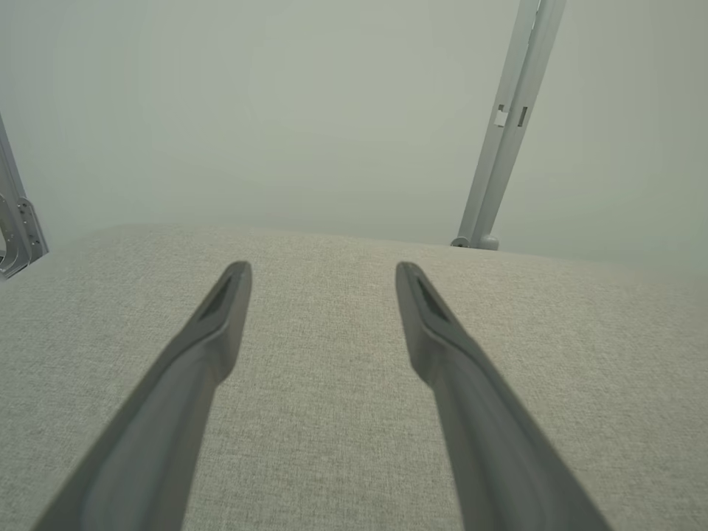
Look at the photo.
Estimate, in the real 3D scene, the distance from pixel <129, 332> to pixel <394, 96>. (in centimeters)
52.5

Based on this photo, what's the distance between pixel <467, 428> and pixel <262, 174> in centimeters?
64.0

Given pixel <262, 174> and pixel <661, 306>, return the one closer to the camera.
pixel <661, 306>

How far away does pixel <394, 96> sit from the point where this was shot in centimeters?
59.0

